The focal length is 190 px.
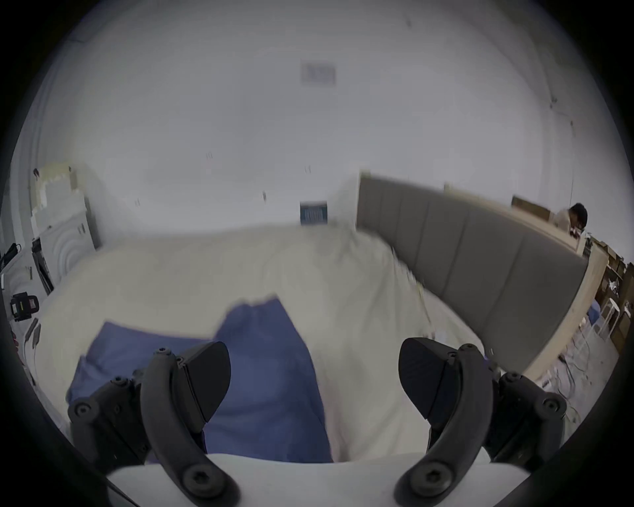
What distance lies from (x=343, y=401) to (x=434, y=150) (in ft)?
5.406

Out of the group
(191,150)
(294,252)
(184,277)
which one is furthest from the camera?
(191,150)

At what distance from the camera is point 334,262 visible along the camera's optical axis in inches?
27.64

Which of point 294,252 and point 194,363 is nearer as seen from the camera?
point 194,363

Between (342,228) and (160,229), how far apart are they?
1.258 meters

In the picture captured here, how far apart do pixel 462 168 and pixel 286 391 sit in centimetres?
196.4

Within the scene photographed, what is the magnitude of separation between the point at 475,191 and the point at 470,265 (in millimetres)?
1716

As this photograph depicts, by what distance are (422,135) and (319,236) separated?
3.687ft

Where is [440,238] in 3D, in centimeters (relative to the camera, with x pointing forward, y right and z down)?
(47.7, 36.2, -4.6)

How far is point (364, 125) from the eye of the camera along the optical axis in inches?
39.60

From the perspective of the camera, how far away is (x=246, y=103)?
82.4 centimetres

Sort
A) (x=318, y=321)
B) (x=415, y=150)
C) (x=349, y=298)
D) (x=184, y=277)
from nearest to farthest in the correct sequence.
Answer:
(x=318, y=321) → (x=349, y=298) → (x=184, y=277) → (x=415, y=150)

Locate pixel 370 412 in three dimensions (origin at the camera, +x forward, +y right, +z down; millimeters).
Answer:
(249, 95, 283)

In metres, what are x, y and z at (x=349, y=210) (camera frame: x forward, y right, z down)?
(1.254, 0.224, -0.298)

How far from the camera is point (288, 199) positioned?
1147 millimetres

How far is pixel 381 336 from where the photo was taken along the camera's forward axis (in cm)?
40.4

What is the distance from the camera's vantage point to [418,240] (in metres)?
0.580

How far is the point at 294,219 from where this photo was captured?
3.972 feet

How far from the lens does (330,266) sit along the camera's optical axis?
67.3 cm

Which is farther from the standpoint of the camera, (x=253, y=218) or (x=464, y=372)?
(x=253, y=218)

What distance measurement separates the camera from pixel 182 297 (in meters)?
0.492

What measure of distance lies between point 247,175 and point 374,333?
3.514 ft
